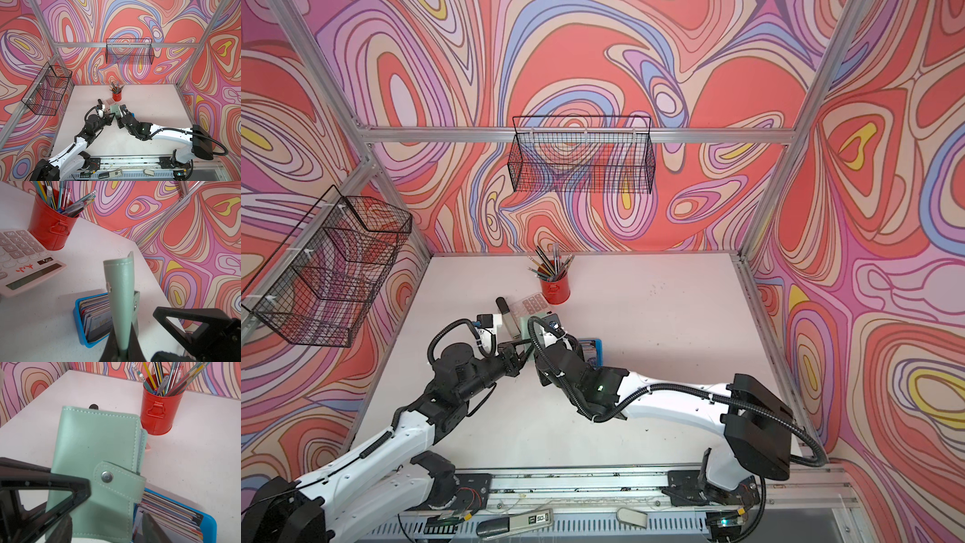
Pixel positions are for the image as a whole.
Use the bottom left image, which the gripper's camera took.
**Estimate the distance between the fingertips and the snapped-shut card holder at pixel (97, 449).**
5.0 cm.

